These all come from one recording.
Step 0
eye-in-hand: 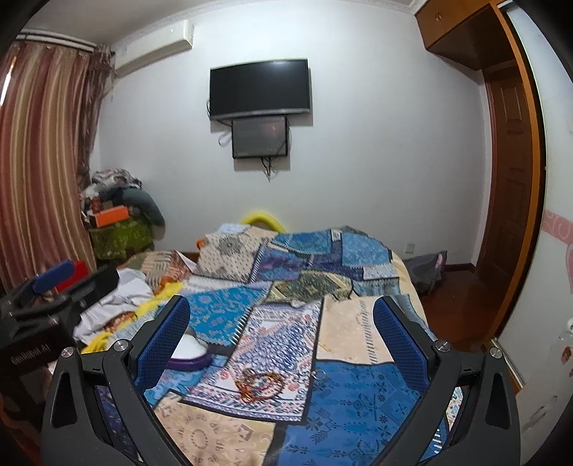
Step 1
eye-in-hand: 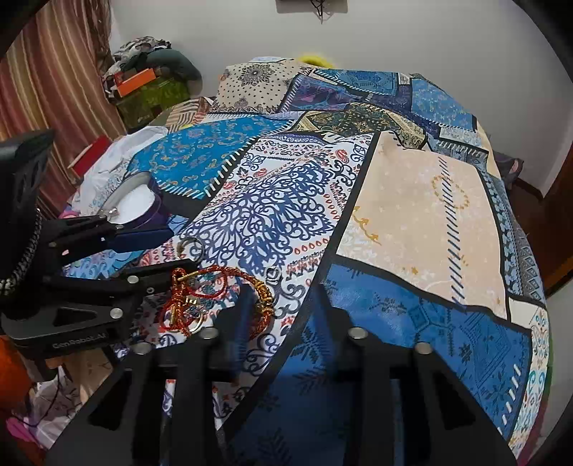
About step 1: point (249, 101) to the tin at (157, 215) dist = 44 cm.
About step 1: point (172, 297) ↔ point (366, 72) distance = 82 cm.
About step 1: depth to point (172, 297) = 13 cm.
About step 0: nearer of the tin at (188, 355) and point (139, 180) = The tin at (188, 355).
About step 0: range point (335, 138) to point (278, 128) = 41 cm.
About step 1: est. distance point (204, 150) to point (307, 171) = 20 cm.
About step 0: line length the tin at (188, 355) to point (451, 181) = 207 cm.
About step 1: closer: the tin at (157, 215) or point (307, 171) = Point (307, 171).
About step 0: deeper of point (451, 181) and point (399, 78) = Point (451, 181).
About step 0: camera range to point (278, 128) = 140 cm.
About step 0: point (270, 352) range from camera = 33 cm.
